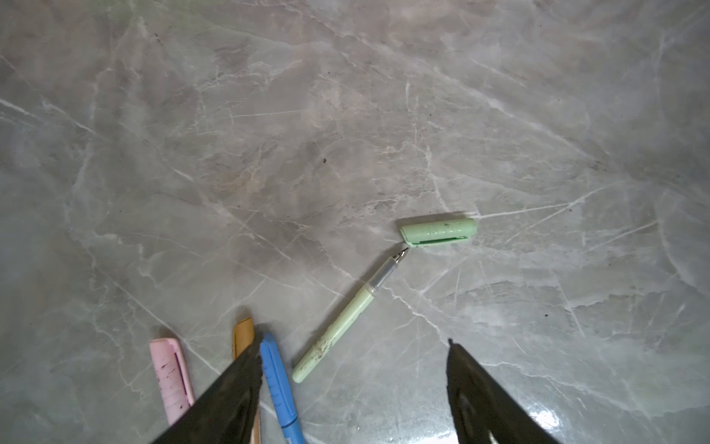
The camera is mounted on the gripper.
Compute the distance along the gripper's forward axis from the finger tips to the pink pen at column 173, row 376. The pink pen at column 173, row 376 is 5.3 centimetres ahead.
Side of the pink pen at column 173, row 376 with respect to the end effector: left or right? I'd say left.
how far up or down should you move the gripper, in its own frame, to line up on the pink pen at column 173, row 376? You'd move 8.8 centimetres down.
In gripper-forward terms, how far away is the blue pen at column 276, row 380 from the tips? That'd be 5.0 centimetres.
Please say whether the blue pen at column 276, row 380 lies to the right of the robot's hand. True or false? false
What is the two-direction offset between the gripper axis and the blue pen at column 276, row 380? Move 5.3 centimetres left and 8.8 centimetres down.
